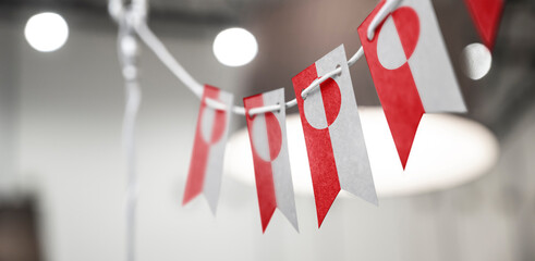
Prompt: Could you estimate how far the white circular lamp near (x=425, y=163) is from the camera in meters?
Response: 2.26 m

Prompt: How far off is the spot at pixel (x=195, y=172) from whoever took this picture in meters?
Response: 1.61 m

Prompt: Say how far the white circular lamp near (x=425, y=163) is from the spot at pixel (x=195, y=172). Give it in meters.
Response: 0.90 m

